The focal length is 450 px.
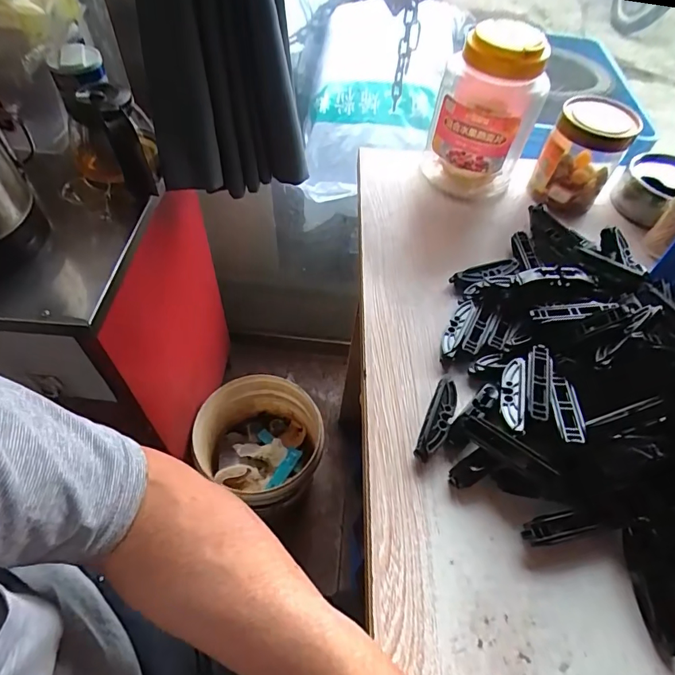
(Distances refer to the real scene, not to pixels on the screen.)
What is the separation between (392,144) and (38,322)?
0.911m

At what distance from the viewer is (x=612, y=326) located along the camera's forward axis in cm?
36.8

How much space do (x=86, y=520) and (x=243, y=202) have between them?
31.85 inches

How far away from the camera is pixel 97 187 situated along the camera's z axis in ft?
1.883

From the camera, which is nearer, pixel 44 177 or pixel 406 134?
pixel 44 177

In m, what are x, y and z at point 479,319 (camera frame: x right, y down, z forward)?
(0.136, -0.017, 0.426)

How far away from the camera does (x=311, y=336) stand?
1245 millimetres

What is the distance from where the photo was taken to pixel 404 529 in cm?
32.9

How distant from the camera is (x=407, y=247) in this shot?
516 millimetres

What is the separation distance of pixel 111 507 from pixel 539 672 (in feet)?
0.952

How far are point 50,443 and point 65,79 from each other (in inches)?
19.04

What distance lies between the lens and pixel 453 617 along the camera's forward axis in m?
0.299

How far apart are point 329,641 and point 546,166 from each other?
0.543m

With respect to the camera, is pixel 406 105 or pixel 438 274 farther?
pixel 406 105

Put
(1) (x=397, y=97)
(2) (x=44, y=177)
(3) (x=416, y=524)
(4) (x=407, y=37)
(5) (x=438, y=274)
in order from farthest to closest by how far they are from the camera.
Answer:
1. (1) (x=397, y=97)
2. (4) (x=407, y=37)
3. (2) (x=44, y=177)
4. (5) (x=438, y=274)
5. (3) (x=416, y=524)

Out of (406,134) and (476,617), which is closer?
(476,617)

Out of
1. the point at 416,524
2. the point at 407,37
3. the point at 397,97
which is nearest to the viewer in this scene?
the point at 416,524

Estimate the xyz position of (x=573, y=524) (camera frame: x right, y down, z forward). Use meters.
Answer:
(0.171, 0.135, 0.323)

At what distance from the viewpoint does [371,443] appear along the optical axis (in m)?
0.365

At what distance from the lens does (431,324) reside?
0.444m

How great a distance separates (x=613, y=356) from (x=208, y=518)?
12.96 inches

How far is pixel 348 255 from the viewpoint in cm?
126.9

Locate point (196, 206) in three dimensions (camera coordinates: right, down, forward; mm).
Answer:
(-217, -201, 687)
